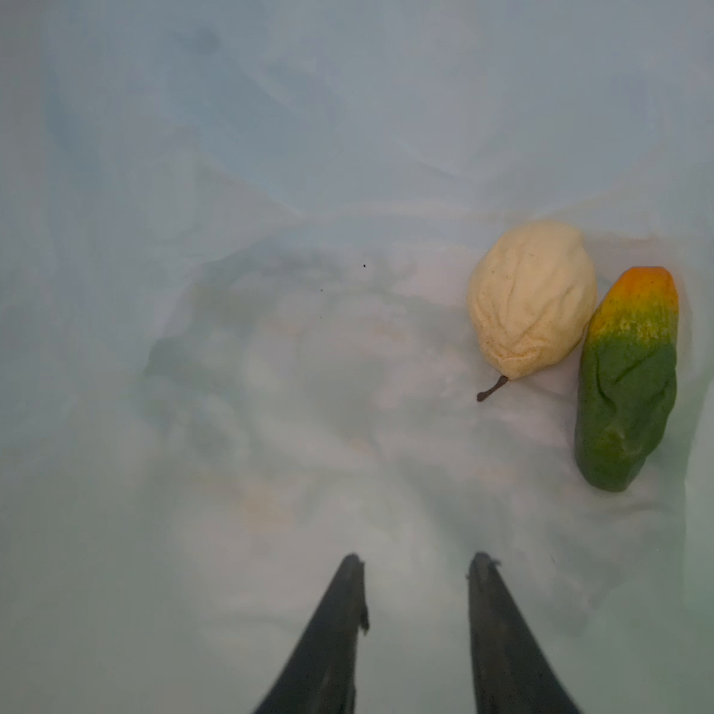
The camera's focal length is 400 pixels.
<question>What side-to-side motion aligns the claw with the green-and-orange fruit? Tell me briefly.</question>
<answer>Close to 0.104 m to the right.</answer>
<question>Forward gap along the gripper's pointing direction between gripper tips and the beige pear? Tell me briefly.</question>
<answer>0.134 m forward.</answer>
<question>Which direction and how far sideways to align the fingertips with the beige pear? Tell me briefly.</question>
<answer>Something like 0.063 m to the right.</answer>
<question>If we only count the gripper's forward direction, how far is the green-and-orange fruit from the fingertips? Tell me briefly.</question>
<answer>Approximately 0.102 m.</answer>
